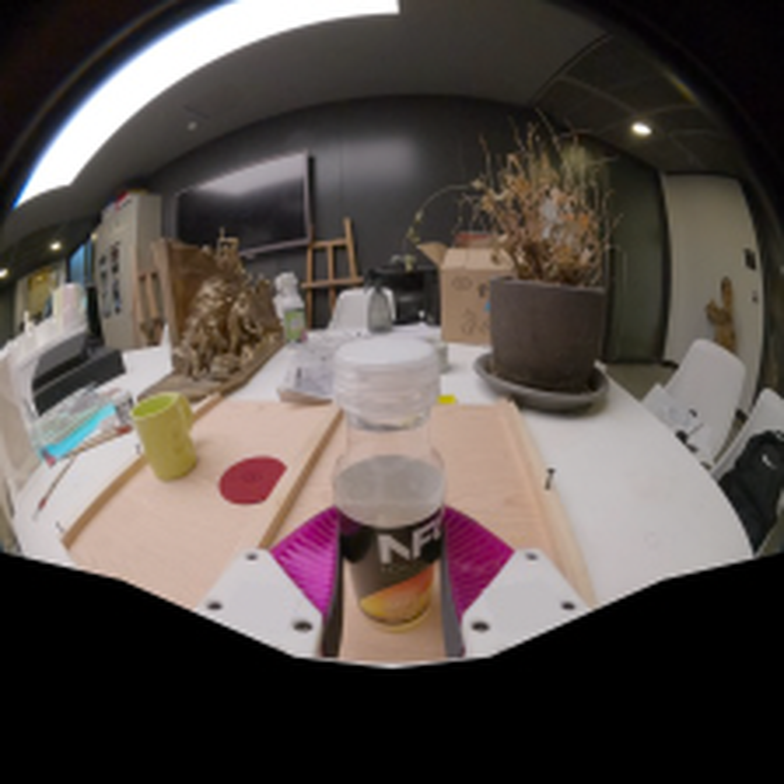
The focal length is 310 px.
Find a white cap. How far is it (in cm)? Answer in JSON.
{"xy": [376, 379], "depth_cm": 8.9}
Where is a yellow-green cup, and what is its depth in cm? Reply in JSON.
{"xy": [166, 421], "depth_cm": 29.4}
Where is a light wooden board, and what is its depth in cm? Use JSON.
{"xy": [169, 540], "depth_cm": 21.9}
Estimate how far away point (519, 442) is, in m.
0.356
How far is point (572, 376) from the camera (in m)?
0.440
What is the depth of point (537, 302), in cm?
40.7
